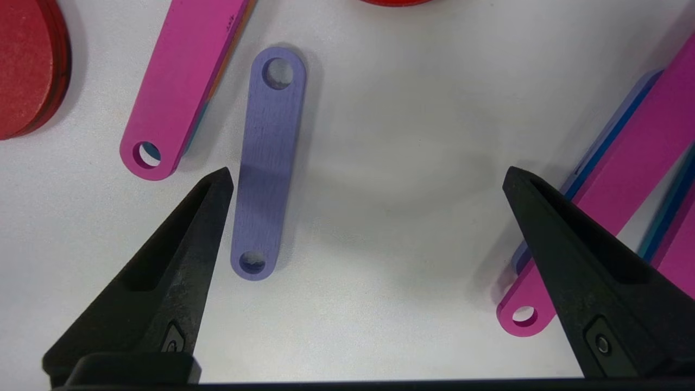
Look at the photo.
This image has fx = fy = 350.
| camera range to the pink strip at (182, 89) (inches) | 4.5 |
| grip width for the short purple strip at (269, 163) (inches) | 0.7 |
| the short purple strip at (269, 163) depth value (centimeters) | 12.6 |
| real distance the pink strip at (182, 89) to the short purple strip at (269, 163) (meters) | 0.037 |
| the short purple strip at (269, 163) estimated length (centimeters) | 8.8 |
